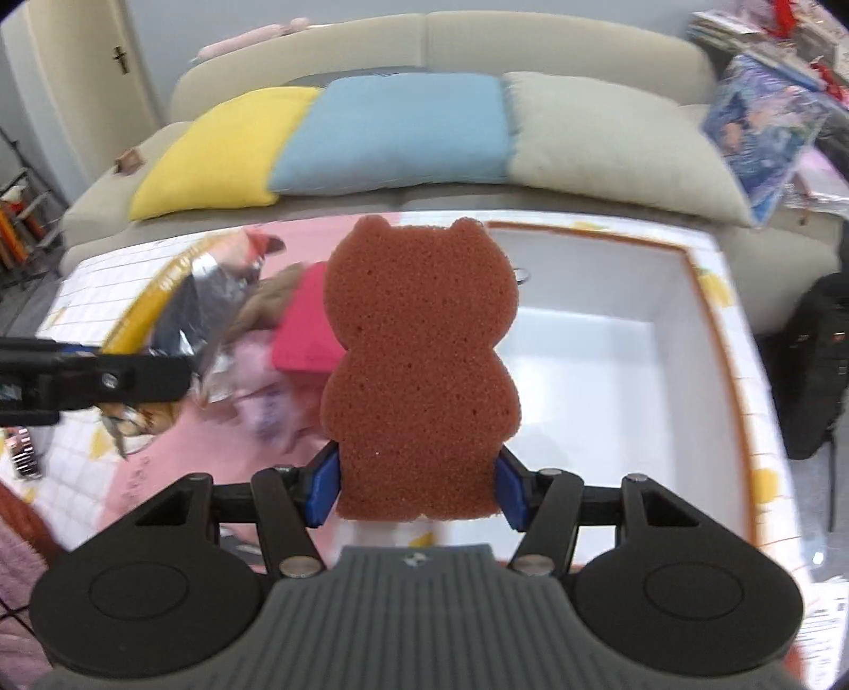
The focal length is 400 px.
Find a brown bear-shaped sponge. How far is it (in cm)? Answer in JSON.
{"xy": [418, 365], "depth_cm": 13.0}
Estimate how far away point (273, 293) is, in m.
0.338
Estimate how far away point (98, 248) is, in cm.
73.7
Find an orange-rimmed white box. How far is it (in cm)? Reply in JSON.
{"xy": [610, 340], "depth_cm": 39.5}
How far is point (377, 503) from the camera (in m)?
0.127
